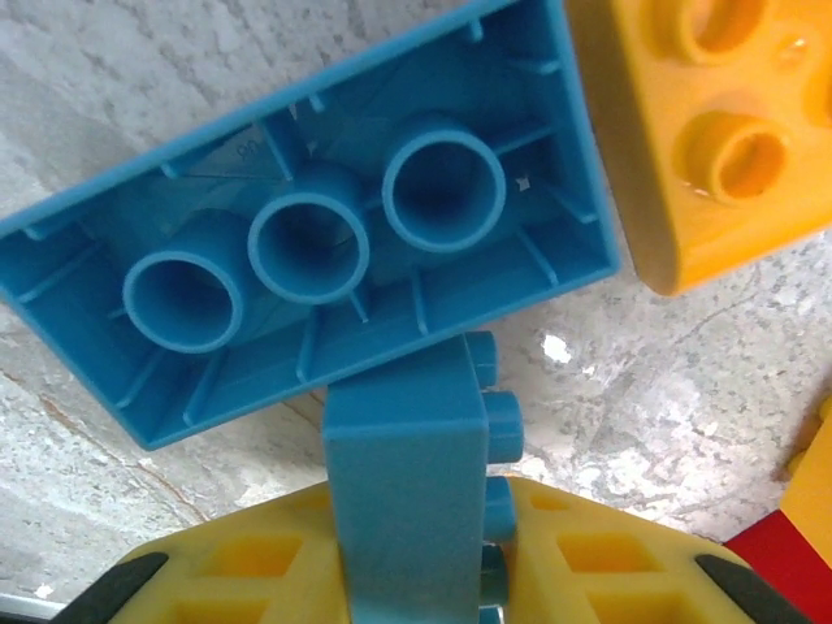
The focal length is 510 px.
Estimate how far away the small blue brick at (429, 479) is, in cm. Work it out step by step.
Real span ≈ 1.9 cm
Edges: (329, 479), (485, 479)
Span in pixels = 485 - 329 = 156 px
Depth = focal length · real span / span in pixels = 510 · 1.9 / 156 = 6.2 cm
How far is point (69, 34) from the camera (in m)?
0.063
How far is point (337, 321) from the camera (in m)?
0.071
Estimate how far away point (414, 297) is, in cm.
6.7
